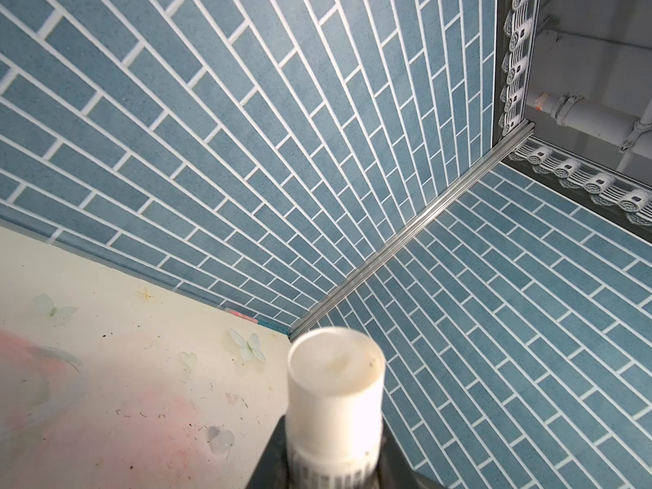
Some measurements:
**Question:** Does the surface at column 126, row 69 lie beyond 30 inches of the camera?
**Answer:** No.

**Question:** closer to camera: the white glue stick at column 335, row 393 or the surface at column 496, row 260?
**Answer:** The white glue stick at column 335, row 393.

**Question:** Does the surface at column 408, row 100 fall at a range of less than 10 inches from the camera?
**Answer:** No.

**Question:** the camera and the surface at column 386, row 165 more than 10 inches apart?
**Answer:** Yes.

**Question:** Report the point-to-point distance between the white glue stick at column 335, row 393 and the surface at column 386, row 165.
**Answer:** 26.5 inches.

